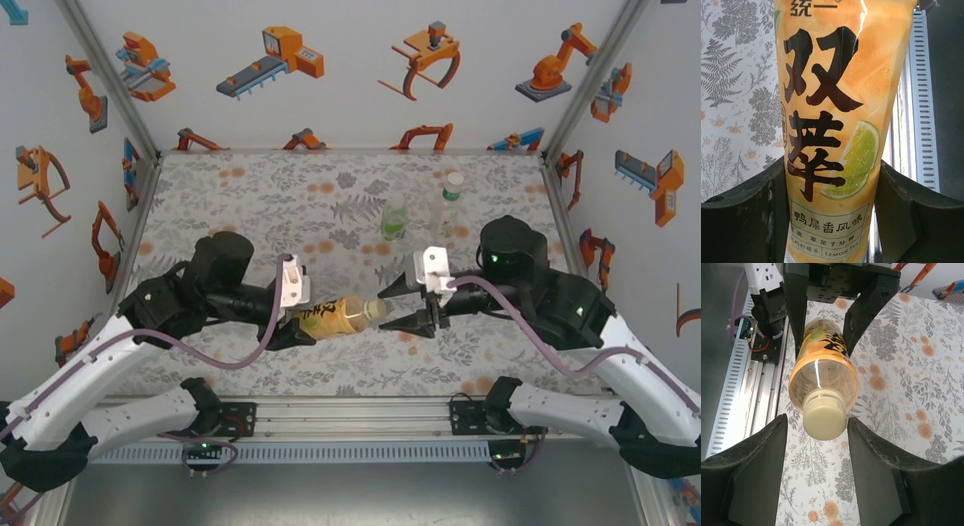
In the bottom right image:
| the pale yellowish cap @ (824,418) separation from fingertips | 7 millimetres |
